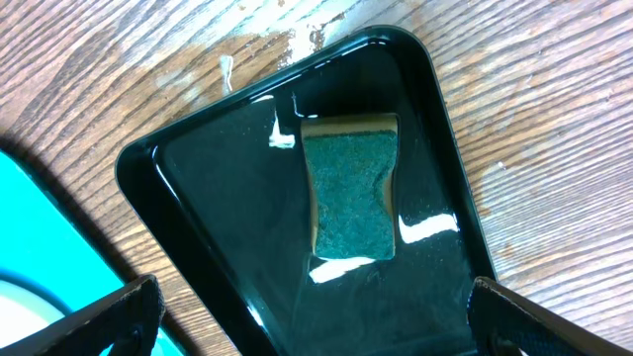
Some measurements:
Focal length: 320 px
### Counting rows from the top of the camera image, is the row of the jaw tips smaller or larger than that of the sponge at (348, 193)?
Larger

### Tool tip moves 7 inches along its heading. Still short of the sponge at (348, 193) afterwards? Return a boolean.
False

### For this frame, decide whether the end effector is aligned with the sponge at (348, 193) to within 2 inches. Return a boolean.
True

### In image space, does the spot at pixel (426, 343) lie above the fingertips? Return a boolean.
False

